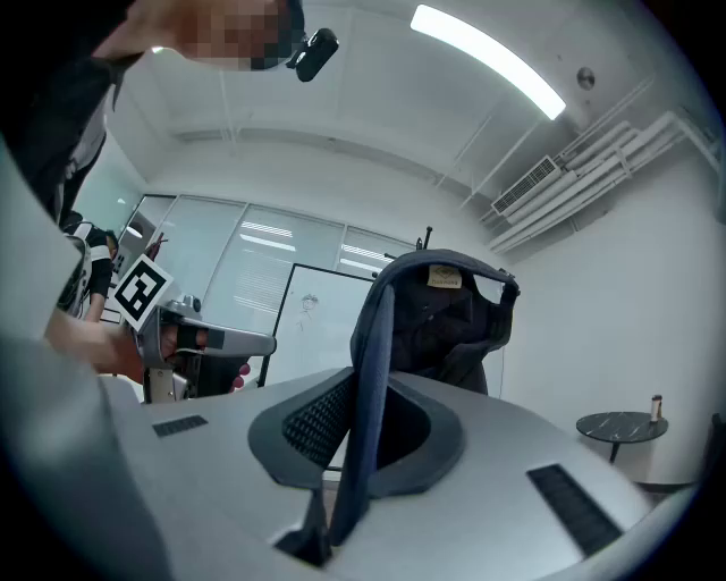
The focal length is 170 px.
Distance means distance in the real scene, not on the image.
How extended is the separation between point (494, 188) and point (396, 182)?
4.640ft

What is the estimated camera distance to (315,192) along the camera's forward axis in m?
1.790

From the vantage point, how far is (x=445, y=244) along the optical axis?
2026mm

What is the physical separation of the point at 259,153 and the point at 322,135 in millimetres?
903

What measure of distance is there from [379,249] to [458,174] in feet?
5.226

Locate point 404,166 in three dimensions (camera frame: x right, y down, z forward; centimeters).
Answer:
(56.2, -169.7, 208.0)

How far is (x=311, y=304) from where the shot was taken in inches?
43.10

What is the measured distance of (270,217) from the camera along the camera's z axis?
1575mm

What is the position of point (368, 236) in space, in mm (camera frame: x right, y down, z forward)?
(41, -539, 1778)

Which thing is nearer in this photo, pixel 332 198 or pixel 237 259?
pixel 237 259

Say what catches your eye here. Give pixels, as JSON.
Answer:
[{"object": "brim", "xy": [365, 387]}]

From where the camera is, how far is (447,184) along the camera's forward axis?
85.29 inches

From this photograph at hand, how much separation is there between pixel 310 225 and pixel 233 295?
99.1 cm

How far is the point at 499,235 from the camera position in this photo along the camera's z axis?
7.292 ft

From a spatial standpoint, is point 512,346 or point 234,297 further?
point 512,346

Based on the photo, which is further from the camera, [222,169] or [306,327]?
[222,169]

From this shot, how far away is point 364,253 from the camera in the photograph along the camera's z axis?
1.727m

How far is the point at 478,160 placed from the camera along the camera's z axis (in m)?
1.635
